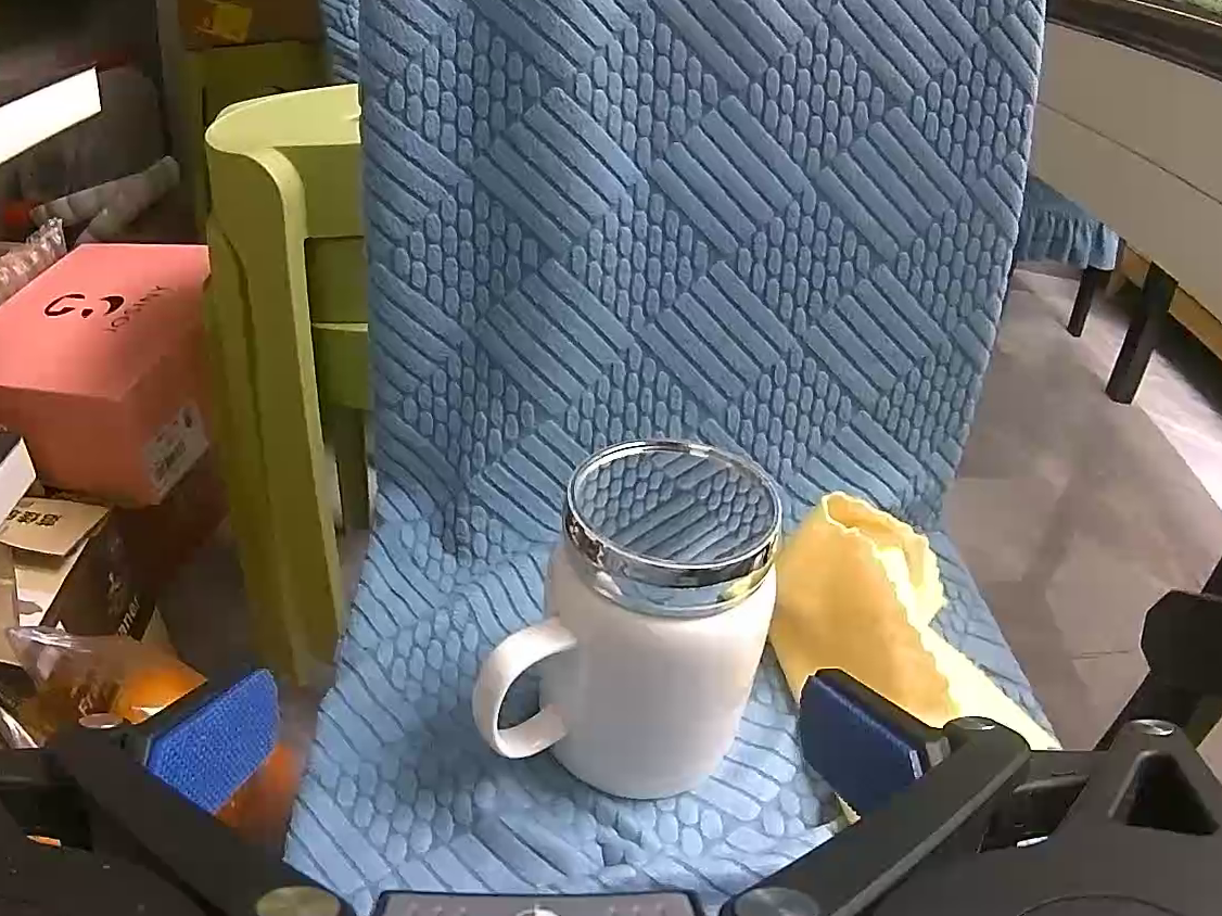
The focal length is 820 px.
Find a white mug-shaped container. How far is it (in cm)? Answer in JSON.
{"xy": [653, 663], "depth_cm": 26.9}
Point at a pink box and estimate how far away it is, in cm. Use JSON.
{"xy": [100, 359], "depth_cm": 66.7}
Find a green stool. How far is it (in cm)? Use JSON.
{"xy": [284, 338], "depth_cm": 53.6}
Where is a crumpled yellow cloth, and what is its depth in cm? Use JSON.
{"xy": [881, 598], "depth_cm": 32.9}
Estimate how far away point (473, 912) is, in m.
0.062
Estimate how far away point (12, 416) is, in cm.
65.5
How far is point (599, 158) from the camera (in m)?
0.359
